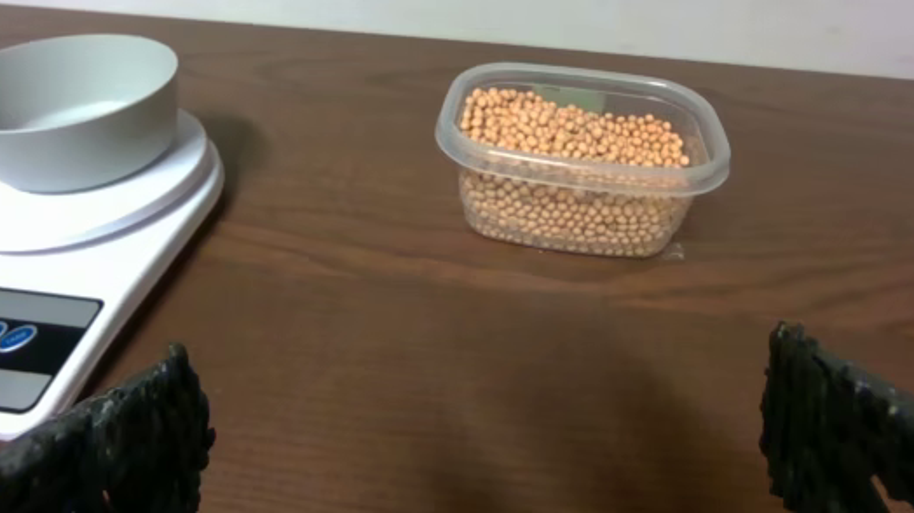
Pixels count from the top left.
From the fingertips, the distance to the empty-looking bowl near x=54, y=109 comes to 37.7 centimeters.
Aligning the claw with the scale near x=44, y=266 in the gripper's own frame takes 21.4 centimeters to the left and 7.7 centimeters down.
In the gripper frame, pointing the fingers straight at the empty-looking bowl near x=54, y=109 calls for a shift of 26.3 centimeters to the left and 2.5 centimeters down.
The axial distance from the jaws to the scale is 16.7 centimeters.
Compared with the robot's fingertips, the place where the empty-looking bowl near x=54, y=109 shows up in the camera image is higher.
